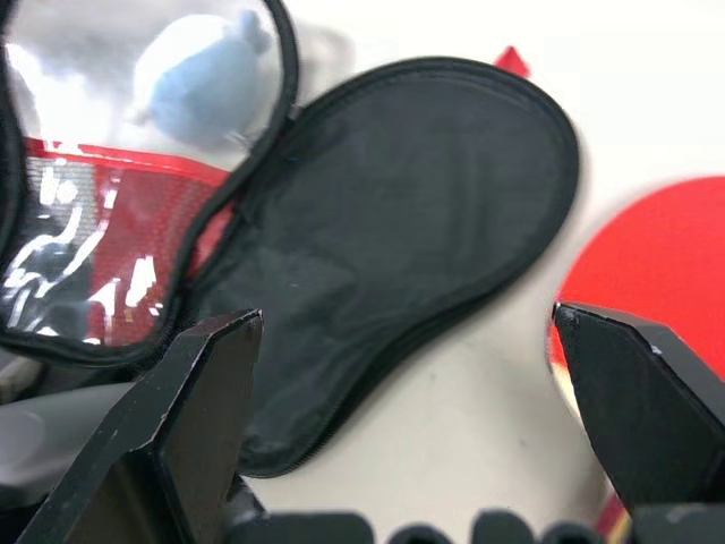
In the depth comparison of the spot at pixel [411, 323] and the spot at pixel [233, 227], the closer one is the spot at pixel [411, 323].
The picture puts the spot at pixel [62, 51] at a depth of 27.6 centimeters.
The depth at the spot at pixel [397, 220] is 23.9 centimeters.
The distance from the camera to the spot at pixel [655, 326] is 7.7 centimeters.
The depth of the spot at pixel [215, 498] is 7.1 centimeters.
